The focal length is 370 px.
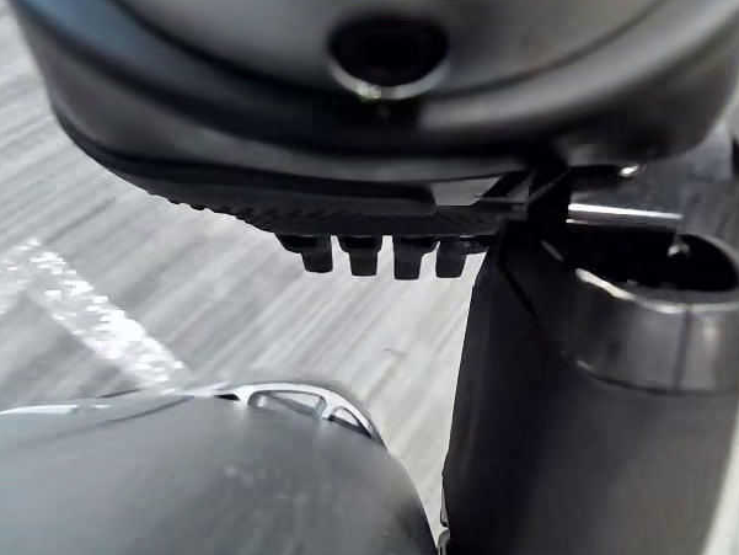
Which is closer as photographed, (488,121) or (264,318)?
(488,121)

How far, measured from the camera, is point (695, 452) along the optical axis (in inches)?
1.56

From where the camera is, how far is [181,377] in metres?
0.543

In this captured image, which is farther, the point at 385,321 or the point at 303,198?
the point at 385,321

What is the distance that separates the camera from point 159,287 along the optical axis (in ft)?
1.844

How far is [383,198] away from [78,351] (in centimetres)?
61.2

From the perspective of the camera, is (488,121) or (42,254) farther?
(42,254)

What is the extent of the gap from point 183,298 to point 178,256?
66mm

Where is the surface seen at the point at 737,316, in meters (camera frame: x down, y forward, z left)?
(0.004, 0.040, -0.042)

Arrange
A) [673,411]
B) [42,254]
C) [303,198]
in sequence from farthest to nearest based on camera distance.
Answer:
[42,254], [303,198], [673,411]

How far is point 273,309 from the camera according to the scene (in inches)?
23.77

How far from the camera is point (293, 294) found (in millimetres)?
618

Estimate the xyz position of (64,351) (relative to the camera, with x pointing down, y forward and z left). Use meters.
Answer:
(0.101, 0.508, 0.412)

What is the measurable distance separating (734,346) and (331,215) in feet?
0.212

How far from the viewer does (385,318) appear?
2.138ft

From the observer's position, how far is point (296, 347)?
0.596m

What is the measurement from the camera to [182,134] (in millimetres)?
54

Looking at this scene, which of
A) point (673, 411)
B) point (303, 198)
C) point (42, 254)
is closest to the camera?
point (673, 411)

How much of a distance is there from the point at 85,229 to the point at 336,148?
651mm

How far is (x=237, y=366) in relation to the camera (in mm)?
566

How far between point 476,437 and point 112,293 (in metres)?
0.620

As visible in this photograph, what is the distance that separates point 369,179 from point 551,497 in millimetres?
51

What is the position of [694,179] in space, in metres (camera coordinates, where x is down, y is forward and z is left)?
(-0.030, 0.110, -0.100)
